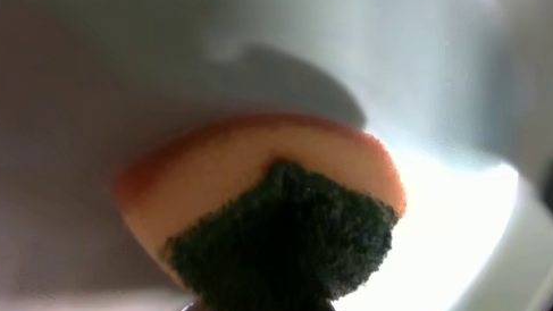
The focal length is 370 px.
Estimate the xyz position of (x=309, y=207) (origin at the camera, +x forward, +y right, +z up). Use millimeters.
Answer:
(71, 6, -10)

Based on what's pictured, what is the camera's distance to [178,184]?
7.1 centimetres

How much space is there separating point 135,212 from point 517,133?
9.4 centimetres

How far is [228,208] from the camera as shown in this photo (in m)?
0.07

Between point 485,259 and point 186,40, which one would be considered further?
point 485,259

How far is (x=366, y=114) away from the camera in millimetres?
86

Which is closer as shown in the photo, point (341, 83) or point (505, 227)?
point (341, 83)

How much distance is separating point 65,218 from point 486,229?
114mm

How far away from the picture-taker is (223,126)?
0.242 ft

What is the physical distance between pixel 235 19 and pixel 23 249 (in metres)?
0.06

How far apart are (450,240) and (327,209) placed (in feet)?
0.20

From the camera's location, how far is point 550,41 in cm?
8.3

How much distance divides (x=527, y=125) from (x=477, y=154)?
14 millimetres

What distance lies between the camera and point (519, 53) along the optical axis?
0.270ft

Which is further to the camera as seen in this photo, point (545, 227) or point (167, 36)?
point (545, 227)

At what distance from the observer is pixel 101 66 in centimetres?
6.3

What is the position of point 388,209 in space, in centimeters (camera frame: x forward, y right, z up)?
(7.8, 2.4, -1.1)

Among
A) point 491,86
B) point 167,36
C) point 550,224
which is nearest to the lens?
point 167,36

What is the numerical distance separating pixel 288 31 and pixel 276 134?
0.02 metres

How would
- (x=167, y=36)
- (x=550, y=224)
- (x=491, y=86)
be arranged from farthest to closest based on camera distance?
(x=550, y=224) → (x=491, y=86) → (x=167, y=36)

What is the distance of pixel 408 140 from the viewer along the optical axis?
0.302ft

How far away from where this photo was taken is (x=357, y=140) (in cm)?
8.0

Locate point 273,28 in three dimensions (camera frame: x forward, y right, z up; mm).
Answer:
(70, -1, 24)
